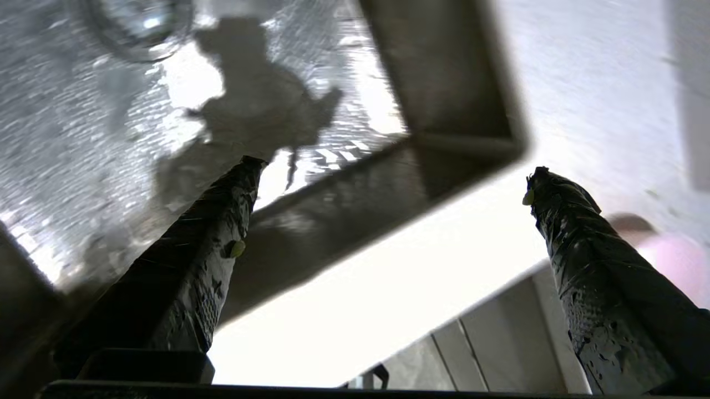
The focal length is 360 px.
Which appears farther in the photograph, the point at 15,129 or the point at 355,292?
the point at 15,129

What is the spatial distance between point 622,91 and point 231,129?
40.2cm

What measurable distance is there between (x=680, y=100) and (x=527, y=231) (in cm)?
19.9

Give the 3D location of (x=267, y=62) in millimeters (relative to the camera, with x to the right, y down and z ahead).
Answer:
(-105, -167, 423)

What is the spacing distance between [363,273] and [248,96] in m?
0.27

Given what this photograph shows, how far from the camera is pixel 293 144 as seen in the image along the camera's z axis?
0.45 m

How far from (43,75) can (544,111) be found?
0.50 meters

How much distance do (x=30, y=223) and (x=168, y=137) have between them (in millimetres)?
180

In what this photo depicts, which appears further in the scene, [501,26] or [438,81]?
[438,81]

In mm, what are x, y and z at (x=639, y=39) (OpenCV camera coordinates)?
(248, -145, 315)

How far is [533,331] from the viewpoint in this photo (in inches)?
19.21

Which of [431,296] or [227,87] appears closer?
[431,296]

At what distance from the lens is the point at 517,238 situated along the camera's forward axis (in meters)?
0.32

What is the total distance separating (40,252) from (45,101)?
172 mm

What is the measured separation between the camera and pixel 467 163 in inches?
13.33

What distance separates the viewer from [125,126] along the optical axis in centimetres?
40.4

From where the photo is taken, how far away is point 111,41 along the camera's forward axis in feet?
1.26

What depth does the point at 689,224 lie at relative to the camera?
38.0cm

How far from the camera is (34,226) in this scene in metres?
0.41

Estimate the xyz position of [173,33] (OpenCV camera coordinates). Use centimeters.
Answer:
(-20.2, -18.8, 39.5)

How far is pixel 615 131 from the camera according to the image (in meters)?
0.33
